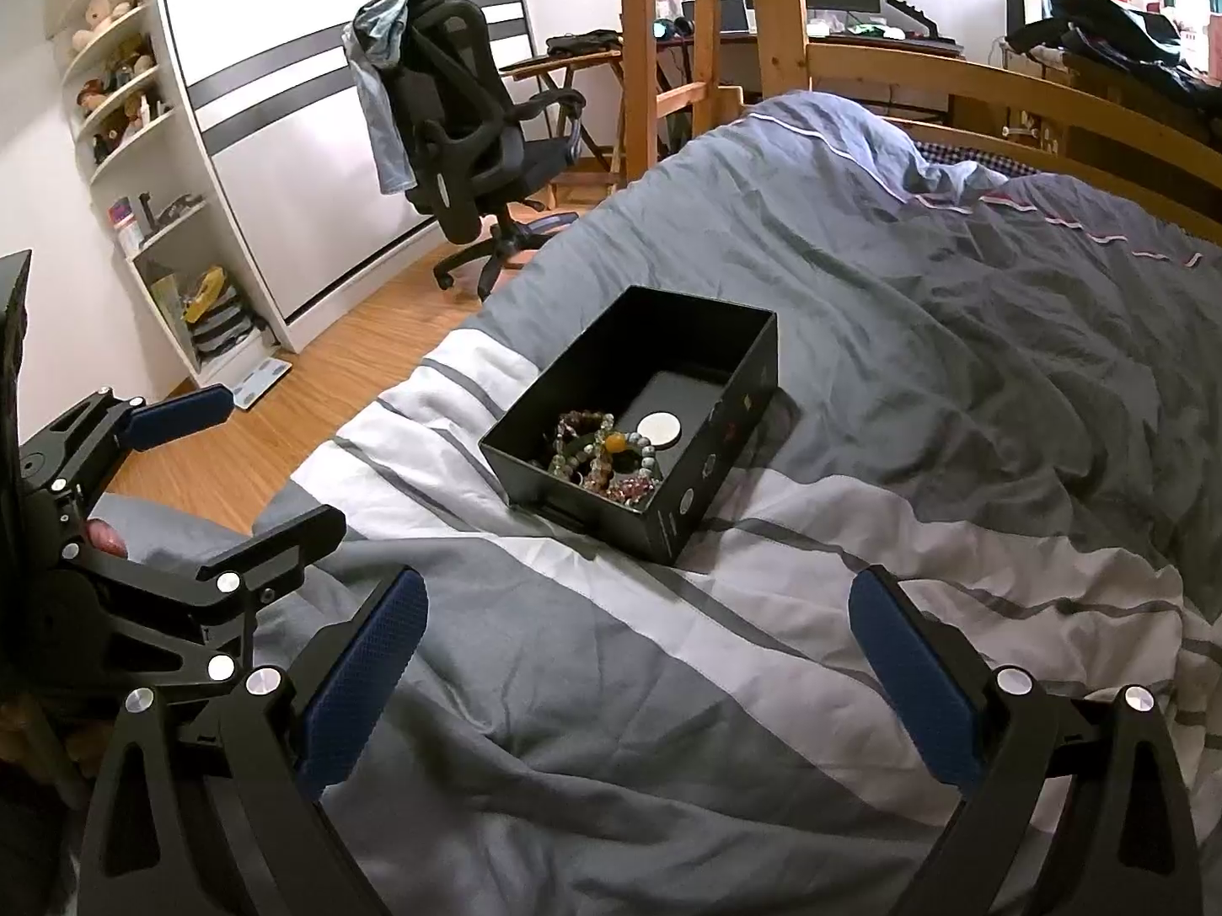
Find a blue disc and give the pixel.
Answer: I don't see any blue disc in this image.
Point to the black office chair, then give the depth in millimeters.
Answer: x=472, y=129, 1287 millimetres
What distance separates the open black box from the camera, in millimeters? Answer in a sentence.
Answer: By my estimate, the open black box is 308 millimetres from the camera.
